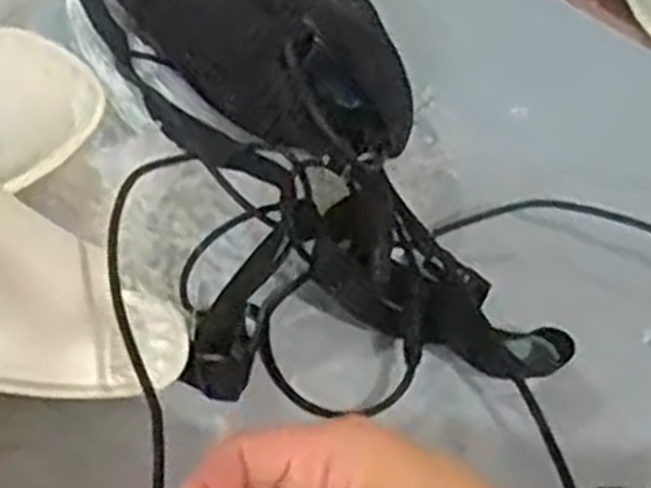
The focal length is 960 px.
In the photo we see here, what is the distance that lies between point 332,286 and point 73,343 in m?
0.160

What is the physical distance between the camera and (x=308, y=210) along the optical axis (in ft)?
1.876

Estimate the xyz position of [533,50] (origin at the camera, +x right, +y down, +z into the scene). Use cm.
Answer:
(16.6, -15.4, 78.2)

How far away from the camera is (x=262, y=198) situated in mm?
560

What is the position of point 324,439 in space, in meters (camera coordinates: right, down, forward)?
(0.000, 0.066, 0.321)

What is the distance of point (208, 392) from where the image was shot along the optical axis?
20.42 inches

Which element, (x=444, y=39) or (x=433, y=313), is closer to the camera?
(x=433, y=313)

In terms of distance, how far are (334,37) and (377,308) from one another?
17.7 cm

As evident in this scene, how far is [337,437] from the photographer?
32.2 cm

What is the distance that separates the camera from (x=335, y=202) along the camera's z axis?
0.584 metres

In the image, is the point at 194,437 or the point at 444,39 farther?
the point at 444,39

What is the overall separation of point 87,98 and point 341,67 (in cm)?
16.0

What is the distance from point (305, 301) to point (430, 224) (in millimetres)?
111

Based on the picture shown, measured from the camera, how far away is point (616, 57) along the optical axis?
0.773m

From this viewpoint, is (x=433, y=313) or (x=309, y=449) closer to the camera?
(x=309, y=449)

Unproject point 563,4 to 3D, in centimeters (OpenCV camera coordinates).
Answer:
(19.5, -19.6, 80.7)

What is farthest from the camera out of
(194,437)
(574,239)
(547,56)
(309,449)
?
(547,56)

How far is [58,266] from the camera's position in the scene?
0.479 m

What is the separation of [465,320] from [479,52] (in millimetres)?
330

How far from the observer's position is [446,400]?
53.5cm

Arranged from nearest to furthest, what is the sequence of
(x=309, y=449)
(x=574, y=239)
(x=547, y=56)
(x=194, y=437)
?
(x=309, y=449), (x=194, y=437), (x=574, y=239), (x=547, y=56)

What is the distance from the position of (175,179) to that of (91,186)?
0.174ft

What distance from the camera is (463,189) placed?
63.8 cm
